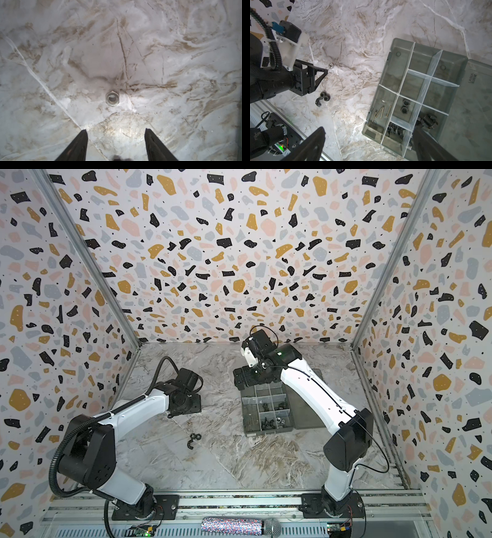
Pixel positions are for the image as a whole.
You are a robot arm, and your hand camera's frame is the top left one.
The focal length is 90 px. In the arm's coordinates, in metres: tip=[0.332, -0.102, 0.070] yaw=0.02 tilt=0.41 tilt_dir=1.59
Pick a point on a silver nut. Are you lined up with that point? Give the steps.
Silver nut: at (112, 99)
Spot straight below the gripper: (116, 112)
Offset right in the picture ≈ -0.005 m
Offset up in the picture ≈ 0.021 m
Picture right, in the arm's axes = (cos(yaw), sin(yaw)) = (cos(0.02), sin(0.02)) = (1.000, 0.020)
Picture up, in the arm's axes = (-sin(yaw), cos(yaw)) = (-0.020, 1.000)
Move = offset right × picture right + offset up × picture up = -0.005 × (1.000, 0.020) + 0.021 × (-0.020, 1.000) = (-0.005, 0.021) m
Target = tip + move = (0.332, -0.102) + (-0.005, 0.021) = (0.327, -0.081) m
Length of the move = √((-0.005)² + 0.021²) = 0.022 m
Lined up (within 0.02 m)? 0.022 ≥ 0.02, so no
